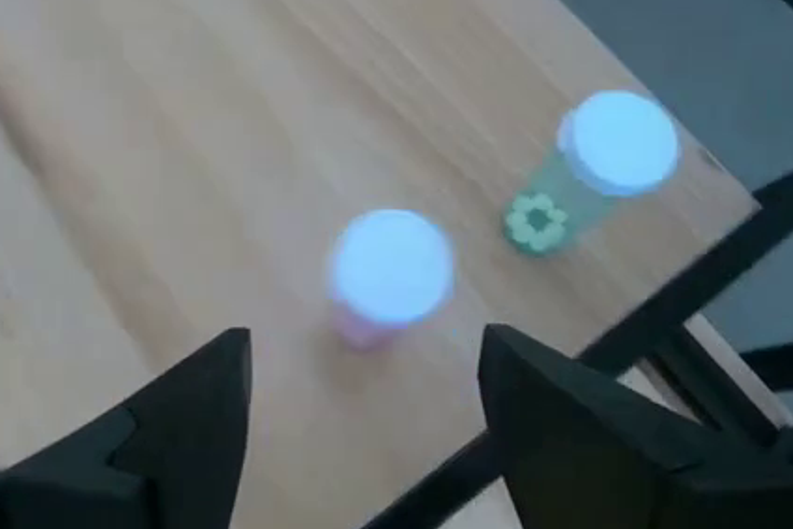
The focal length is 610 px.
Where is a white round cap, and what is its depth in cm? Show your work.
Pixel: (391, 255)
Edge pixels: (330, 268), (453, 268)
Size in pixels = 453 − 330 = 123 px
True size ≈ 2.8 cm
Distance = focal length × true size / size in pixels = 610 × 2.8 / 123 = 13.9 cm
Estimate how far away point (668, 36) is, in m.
1.427
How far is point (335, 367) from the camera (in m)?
0.191
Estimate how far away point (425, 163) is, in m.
0.213
